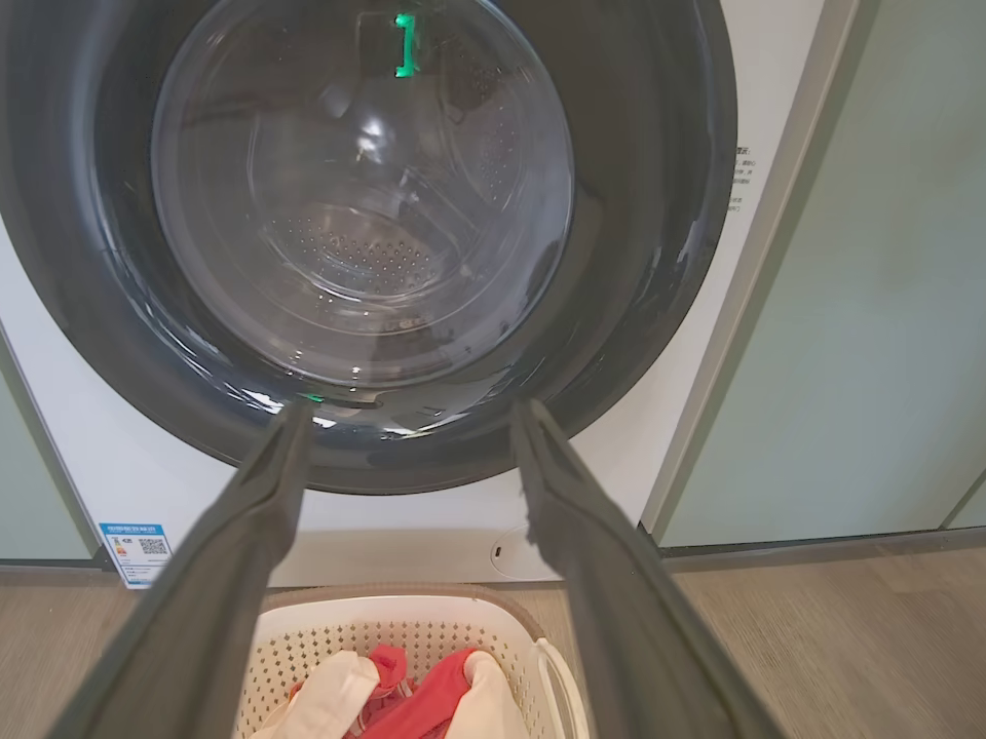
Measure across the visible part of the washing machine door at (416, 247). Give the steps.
Physical size ≈ 47.5 cm
Edges: (14, 247), (715, 247)
Size in the image = 715 − 14 = 701 px
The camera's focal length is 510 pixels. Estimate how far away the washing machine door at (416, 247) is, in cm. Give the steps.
Distance = focal length × physical size / size in the image = 510 × 47.5 / 701 = 34.6 cm
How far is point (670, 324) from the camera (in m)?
0.373
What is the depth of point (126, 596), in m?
0.631
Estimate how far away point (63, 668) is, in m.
0.557
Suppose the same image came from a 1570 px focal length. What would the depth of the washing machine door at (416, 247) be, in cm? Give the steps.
Distance = focal length × physical size / size in the image = 1570 × 47.5 / 701 = 106.4 cm
